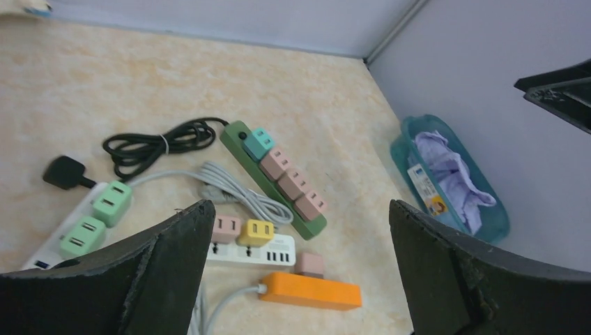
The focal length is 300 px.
**Question:** I'm curious, is the yellow plug wider than 0.02 meters?
**Answer:** yep

**Question:** The yellow plug remains still. In the picture, must the orange socket strip travel down or up to get to it?
**Answer:** up

